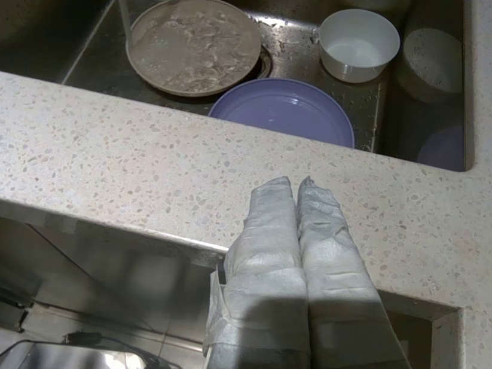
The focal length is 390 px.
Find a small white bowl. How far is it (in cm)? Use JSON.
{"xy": [358, 43], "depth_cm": 59.9}
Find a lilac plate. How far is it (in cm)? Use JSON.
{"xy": [284, 112], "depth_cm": 55.0}
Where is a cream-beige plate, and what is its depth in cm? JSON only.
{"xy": [194, 46], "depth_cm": 58.9}
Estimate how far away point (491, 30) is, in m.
0.34
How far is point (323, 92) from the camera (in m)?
0.54
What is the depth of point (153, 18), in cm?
60.7
